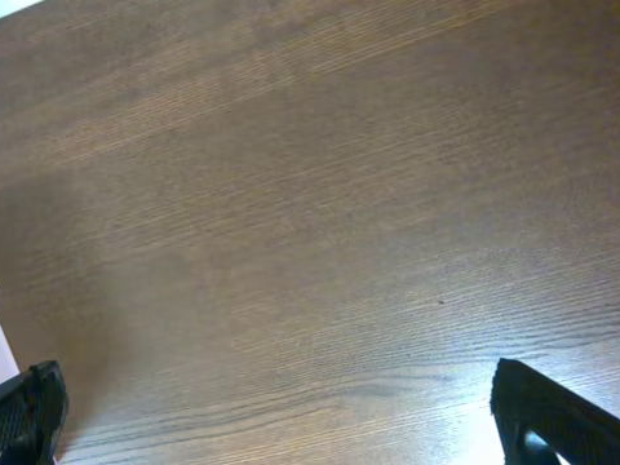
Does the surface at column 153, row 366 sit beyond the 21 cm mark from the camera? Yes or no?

Yes.

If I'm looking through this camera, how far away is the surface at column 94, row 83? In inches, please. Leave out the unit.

14.0

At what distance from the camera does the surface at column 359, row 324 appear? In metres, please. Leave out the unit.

0.357

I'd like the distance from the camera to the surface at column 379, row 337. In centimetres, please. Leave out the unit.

35.7

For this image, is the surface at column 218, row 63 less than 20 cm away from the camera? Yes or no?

No.

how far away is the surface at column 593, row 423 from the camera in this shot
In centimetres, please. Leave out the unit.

7.1

